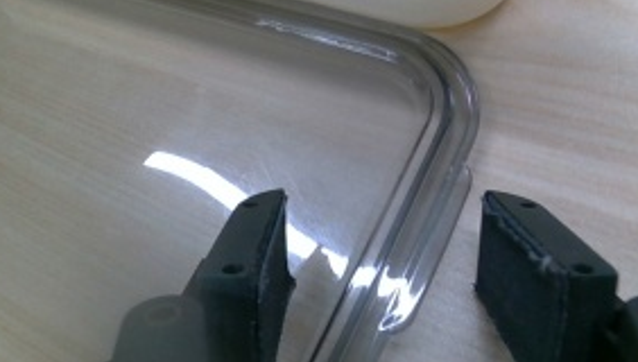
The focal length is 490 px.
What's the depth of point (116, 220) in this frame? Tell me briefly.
About 0.136 meters from the camera.
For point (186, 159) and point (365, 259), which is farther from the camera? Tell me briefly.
Looks like point (186, 159).
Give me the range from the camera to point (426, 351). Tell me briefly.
0.104 meters.
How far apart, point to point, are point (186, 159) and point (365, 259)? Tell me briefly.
Approximately 0.059 meters.
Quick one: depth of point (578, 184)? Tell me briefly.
Maybe 0.114 meters.
